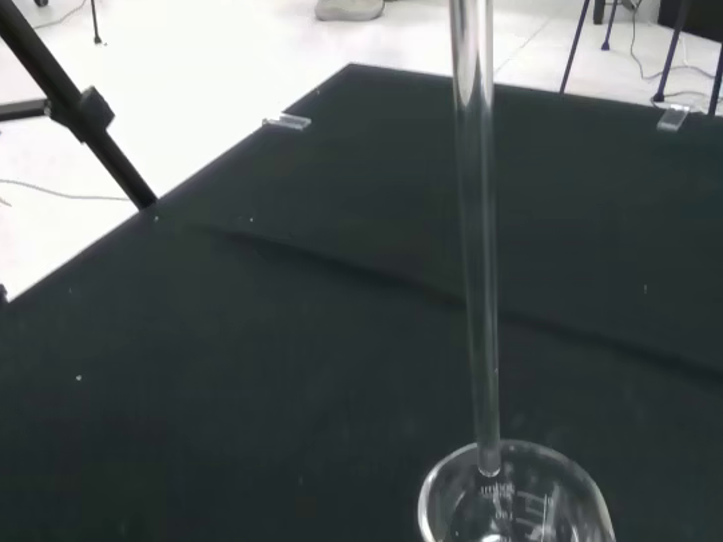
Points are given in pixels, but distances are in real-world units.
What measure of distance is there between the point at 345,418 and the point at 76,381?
177mm

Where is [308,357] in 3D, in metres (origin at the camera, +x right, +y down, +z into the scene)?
(-0.034, 0.055, 0.518)

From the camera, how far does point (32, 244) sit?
194.7 cm

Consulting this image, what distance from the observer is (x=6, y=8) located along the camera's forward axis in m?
0.64

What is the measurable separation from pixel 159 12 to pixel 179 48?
1.393 feet

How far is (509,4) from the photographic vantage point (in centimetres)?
304.8

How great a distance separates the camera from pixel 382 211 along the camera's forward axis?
0.65 meters

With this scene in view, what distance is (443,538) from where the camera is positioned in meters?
0.33

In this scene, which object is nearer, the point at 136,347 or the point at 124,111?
the point at 136,347

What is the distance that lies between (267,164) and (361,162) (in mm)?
84

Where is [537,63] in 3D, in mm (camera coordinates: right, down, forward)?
(555, -657, 2615)

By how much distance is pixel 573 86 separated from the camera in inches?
96.27

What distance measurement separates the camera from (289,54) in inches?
110.86

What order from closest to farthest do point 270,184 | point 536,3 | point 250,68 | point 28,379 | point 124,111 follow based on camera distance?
1. point 28,379
2. point 270,184
3. point 124,111
4. point 250,68
5. point 536,3

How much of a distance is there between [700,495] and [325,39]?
2664mm

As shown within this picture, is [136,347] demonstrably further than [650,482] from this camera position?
Yes

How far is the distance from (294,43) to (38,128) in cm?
93.2

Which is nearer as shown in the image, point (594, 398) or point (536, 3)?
point (594, 398)

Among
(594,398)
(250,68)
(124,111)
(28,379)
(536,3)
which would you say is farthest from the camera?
(536,3)

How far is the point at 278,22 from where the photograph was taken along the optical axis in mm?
3077

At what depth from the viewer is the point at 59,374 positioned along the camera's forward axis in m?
0.52

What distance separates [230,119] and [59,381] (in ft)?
6.55

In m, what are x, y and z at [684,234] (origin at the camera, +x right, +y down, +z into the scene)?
(0.233, -0.026, 0.599)
